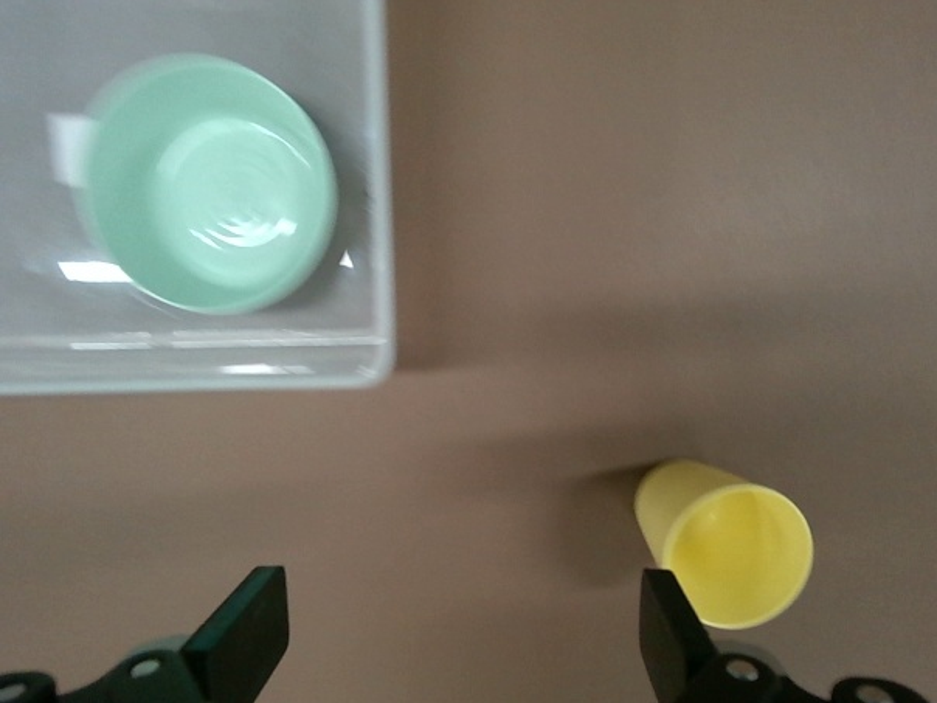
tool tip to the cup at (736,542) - 0.24 metres.
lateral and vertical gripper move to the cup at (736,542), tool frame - 0.15 metres right, 0.05 metres down.
